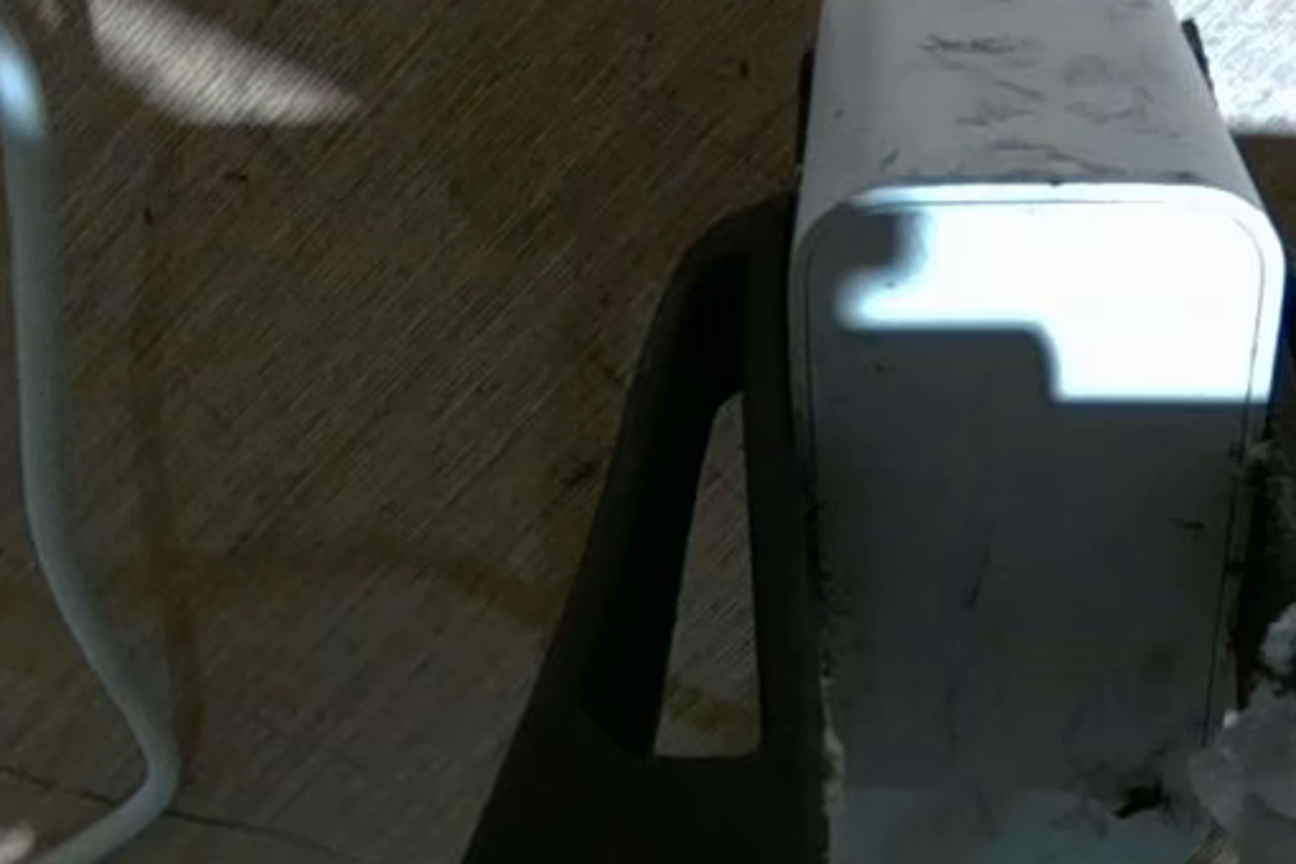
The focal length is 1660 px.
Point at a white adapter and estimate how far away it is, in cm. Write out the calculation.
Pixel: (1032, 237)
Opposite edges: (801, 418), (1261, 418)
Size in pixels = 1261 - 801 = 460 px
Real size ≈ 3.0 cm
Depth = focal length · real size / size in pixels = 1660 · 3.0 / 460 = 10.8 cm
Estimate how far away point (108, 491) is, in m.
0.158
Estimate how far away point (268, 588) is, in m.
0.159
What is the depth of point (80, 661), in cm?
16.2
